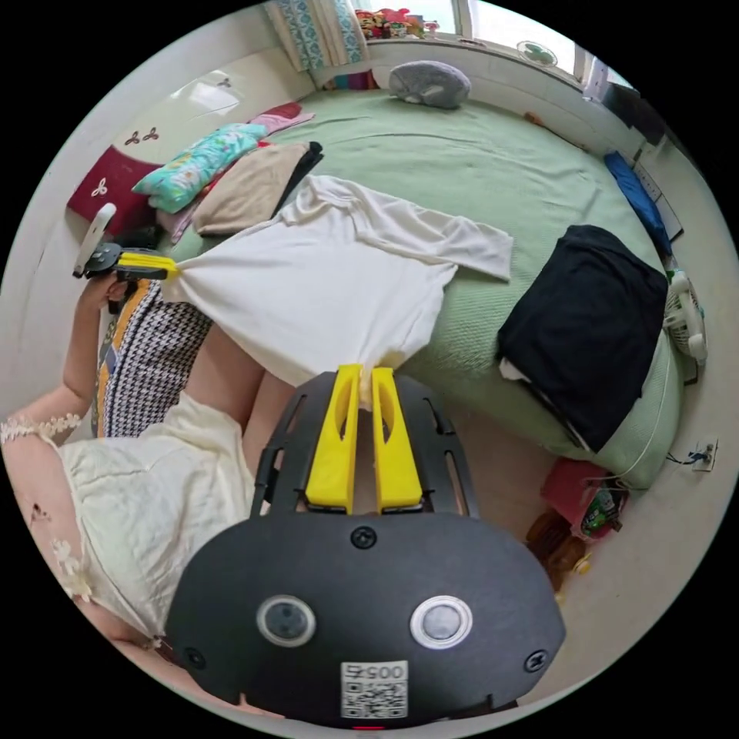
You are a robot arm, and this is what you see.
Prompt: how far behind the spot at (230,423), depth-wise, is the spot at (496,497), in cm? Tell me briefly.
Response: 32.6 centimeters, approximately.

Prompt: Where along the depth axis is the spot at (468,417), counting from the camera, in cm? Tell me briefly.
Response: Looks like 74.5 centimeters.

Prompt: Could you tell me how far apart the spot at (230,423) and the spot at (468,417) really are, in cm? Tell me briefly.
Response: Somewhere around 74.5 centimeters.

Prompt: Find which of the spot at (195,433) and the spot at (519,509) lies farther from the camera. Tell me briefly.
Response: Looks like the spot at (519,509).

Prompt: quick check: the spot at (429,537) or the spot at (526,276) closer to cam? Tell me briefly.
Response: The spot at (429,537) is closer to the camera.

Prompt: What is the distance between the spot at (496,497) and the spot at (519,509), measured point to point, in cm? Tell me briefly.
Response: roughly 13.7 centimeters

